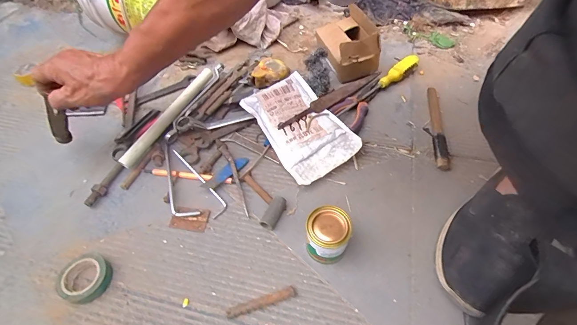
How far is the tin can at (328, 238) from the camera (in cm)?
38.9
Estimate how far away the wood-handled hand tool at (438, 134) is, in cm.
52.6
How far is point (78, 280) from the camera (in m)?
0.37
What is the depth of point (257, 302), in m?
0.36
